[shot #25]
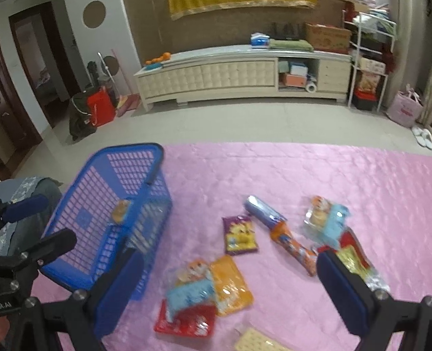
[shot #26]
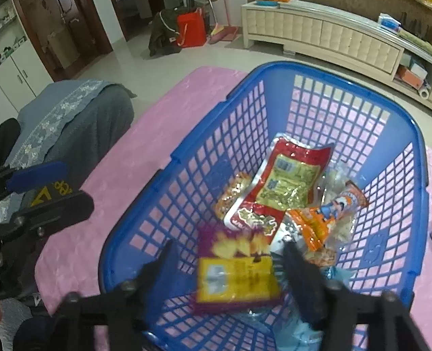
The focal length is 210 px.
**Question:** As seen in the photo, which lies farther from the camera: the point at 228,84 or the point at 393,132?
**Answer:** The point at 228,84

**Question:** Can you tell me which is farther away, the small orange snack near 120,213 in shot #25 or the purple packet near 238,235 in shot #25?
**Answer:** The small orange snack

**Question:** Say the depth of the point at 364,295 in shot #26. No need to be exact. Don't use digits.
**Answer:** Fifty-eight millimetres

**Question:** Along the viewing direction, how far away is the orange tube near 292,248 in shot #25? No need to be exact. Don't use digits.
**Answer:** Two hundred eighty-two millimetres

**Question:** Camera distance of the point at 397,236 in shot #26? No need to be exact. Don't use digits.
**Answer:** Ninety-nine millimetres

